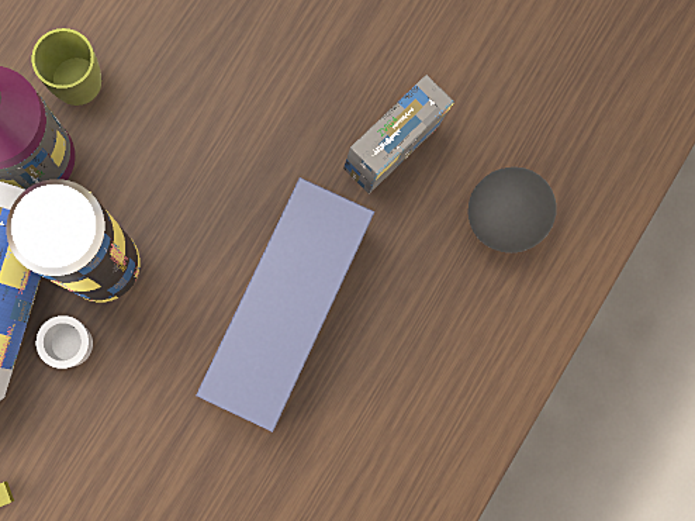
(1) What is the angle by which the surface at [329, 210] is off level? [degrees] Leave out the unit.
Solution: 0
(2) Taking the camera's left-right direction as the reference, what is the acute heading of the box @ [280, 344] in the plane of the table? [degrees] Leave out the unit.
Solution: 66
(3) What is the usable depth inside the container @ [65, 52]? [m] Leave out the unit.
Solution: 0.039
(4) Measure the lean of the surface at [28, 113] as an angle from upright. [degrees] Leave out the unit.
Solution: 33
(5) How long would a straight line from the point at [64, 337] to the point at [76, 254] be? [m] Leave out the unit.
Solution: 0.138
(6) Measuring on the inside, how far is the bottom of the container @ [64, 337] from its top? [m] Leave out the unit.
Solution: 0.017
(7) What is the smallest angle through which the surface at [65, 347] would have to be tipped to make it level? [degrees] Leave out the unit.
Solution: 0
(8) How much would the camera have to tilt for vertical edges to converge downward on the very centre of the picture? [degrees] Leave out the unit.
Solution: 11
